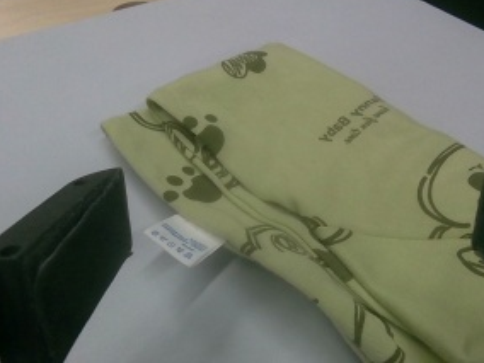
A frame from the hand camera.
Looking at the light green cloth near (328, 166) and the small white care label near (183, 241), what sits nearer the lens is the small white care label.
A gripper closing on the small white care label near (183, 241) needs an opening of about 25 mm.
